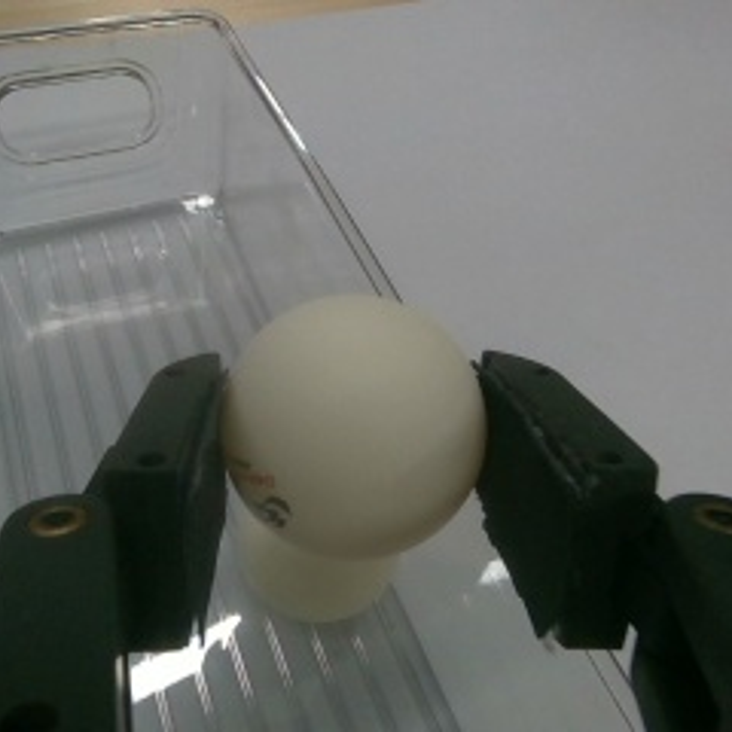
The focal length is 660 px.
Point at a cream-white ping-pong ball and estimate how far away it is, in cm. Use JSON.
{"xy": [352, 413], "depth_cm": 7.0}
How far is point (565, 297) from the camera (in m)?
0.250
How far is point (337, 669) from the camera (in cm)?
17.0
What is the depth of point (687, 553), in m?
0.063
